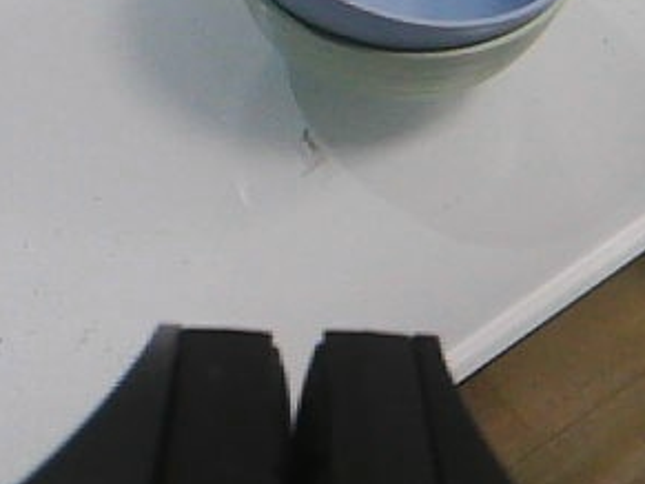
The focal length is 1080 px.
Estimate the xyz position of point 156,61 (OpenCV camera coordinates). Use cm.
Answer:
(-6.7, -7.2, 43.0)

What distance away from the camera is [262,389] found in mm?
104

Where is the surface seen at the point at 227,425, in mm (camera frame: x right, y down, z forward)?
(-8, 16, 98)

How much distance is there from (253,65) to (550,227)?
13.3cm

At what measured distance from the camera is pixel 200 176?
1.323 ft

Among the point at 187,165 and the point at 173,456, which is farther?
the point at 187,165

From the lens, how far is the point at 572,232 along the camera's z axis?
1.311ft

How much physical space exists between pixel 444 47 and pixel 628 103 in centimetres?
10.6

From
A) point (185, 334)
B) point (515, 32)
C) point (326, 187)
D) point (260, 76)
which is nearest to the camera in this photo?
point (185, 334)

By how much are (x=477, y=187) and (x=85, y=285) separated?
0.15m

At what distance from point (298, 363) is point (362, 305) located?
31mm

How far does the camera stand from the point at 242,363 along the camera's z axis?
0.355 ft

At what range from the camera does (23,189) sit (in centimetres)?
39.6

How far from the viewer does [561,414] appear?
46.06 inches

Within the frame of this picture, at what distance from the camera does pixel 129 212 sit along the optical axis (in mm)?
393

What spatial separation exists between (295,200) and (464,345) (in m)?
0.08

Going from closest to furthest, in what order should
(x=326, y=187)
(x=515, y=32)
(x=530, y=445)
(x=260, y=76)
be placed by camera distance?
(x=515, y=32)
(x=326, y=187)
(x=260, y=76)
(x=530, y=445)

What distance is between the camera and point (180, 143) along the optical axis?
41.0cm

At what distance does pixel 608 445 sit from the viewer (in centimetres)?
115.4

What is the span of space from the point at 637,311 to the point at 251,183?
92.1cm

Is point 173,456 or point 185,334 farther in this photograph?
point 185,334

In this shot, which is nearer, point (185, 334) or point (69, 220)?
point (185, 334)

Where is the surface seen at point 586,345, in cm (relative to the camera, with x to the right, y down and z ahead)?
(28.9, 11.2, 121.2)
